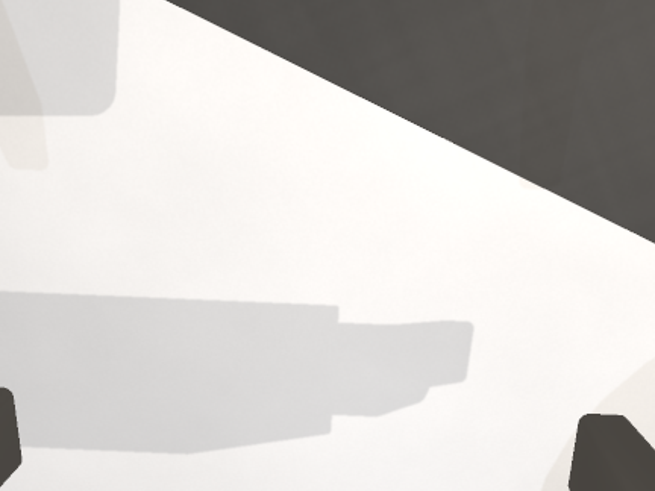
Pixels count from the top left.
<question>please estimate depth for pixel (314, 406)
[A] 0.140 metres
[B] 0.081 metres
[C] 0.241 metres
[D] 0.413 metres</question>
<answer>A</answer>
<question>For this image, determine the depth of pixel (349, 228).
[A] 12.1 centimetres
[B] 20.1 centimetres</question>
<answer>A</answer>
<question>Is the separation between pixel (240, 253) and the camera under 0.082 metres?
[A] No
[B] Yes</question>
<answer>A</answer>
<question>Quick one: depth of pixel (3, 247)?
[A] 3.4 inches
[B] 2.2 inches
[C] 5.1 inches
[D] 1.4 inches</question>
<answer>C</answer>
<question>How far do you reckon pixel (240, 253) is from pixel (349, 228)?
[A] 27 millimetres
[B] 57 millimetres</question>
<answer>A</answer>
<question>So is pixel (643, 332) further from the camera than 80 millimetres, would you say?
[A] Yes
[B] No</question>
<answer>A</answer>
